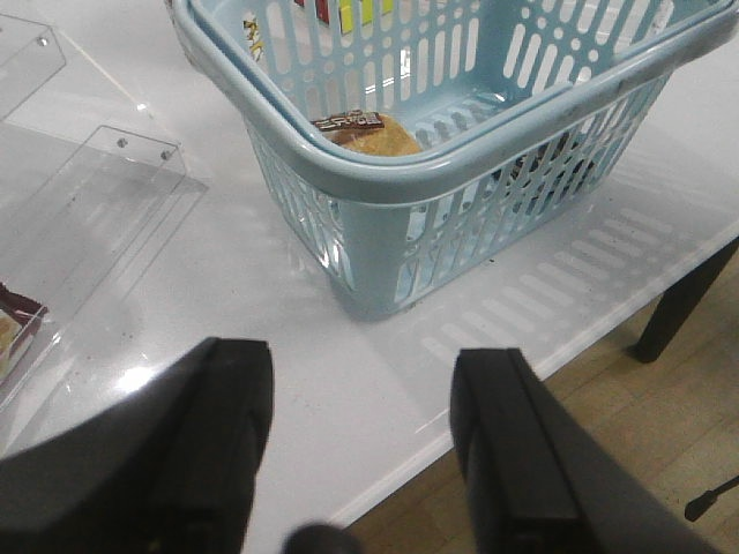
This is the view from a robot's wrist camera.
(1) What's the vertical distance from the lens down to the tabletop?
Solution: 36.7 cm
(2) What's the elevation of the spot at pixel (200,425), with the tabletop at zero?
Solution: 28.0 cm
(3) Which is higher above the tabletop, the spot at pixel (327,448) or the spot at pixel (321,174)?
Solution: the spot at pixel (321,174)
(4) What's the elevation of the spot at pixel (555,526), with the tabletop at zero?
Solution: 29.1 cm
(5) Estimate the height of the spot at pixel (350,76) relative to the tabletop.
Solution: 7.6 cm
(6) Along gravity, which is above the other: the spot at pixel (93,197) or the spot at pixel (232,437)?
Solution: the spot at pixel (232,437)
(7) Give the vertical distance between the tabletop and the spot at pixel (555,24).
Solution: 9.9 cm
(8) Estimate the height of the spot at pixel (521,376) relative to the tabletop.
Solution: 27.3 cm
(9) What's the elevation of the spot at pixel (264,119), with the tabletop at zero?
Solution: 18.2 cm
